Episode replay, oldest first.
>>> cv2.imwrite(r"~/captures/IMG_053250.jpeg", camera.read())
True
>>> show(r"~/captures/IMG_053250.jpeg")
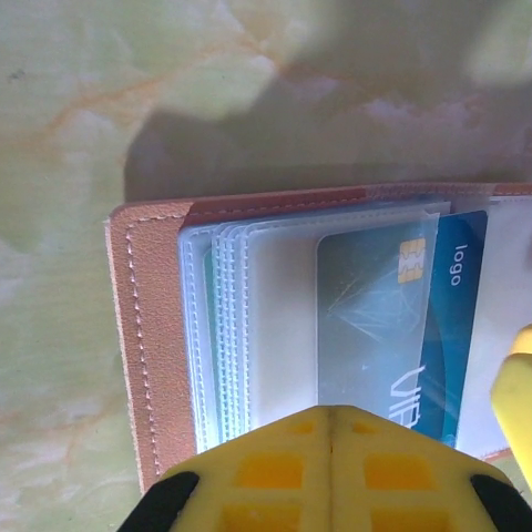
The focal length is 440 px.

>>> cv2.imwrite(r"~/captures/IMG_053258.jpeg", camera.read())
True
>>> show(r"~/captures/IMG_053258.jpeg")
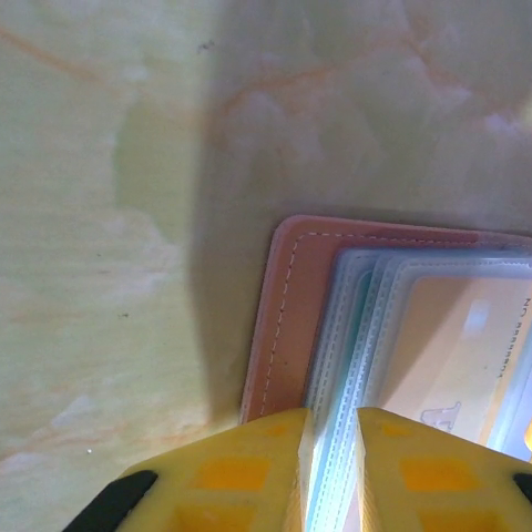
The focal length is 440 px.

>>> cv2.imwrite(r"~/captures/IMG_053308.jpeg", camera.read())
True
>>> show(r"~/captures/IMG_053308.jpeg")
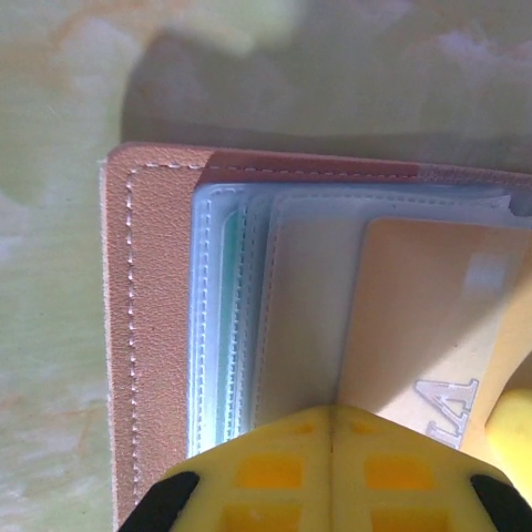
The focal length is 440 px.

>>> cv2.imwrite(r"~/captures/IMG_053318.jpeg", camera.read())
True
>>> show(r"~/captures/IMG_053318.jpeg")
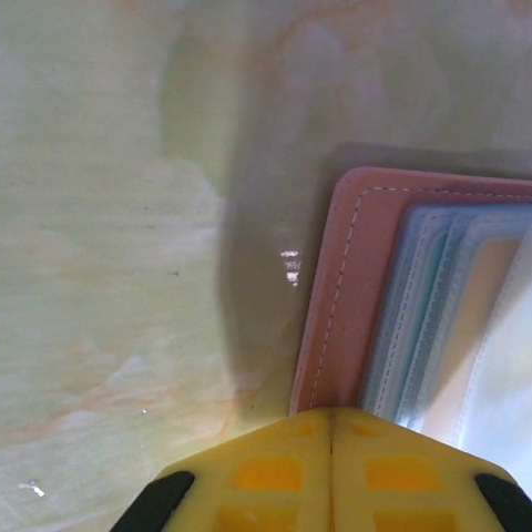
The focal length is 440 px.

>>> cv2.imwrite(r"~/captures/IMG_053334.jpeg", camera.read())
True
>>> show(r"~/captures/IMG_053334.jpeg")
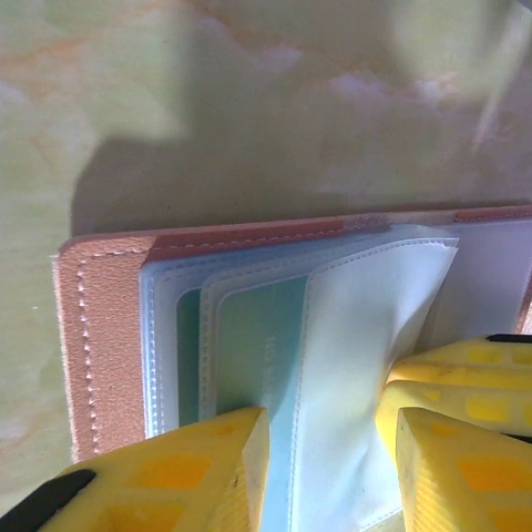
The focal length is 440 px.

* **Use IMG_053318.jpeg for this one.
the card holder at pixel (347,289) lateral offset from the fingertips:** 0.1 in right
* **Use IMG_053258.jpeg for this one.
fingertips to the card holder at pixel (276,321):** 1.0 in
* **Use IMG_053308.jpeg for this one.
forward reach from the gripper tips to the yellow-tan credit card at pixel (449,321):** 0.3 in
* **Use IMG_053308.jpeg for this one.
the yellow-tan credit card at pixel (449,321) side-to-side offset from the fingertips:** 1.0 in right
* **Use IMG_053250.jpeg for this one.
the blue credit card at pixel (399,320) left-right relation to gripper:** right
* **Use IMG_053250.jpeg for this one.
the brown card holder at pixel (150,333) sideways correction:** 1.5 in left
